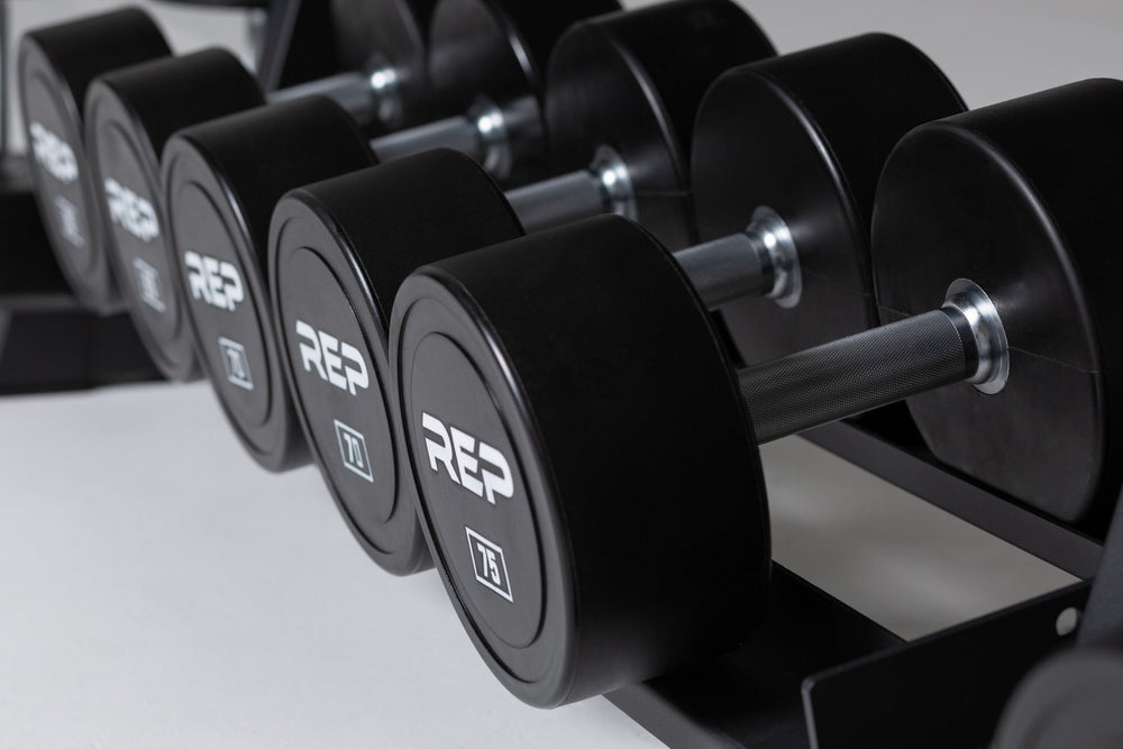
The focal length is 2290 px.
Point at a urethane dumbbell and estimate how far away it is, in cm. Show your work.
Pixel: (466, 215)
Edges: (286, 366), (927, 57)
Size in the image = sqrt((927 - 286)^2 + (366 - 57)^2) = 712 px
Real size ≈ 31.1 cm
Depth = focal length * real size / size in the image = 2290 * 31.1 / 712 = 100.0 cm
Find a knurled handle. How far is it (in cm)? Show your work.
Pixel: (857, 373)
Edges: (749, 407), (974, 339)
Size in the image = sqrt((974 - 749)^2 + (407 - 339)^2) = 235 px
Real size ≈ 9.5 cm
Depth = focal length * real size / size in the image = 2290 * 9.5 / 235 = 92.6 cm
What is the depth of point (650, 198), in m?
1.15
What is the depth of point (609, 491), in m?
0.82
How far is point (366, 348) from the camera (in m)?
0.95
